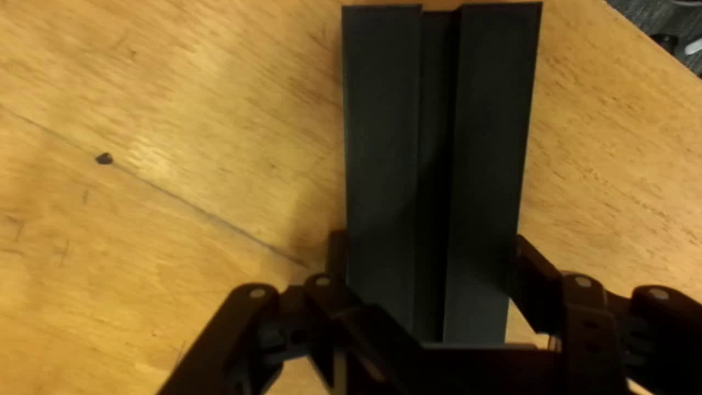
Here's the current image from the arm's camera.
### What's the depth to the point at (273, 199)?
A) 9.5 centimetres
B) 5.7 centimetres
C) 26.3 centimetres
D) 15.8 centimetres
D

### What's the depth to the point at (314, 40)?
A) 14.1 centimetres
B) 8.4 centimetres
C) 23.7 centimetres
A

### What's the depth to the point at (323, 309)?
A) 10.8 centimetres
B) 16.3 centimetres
A

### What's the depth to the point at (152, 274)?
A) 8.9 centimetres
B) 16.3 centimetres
B

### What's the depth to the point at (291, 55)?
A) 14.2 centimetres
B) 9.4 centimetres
A

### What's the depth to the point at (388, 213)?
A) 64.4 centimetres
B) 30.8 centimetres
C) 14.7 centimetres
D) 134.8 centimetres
C

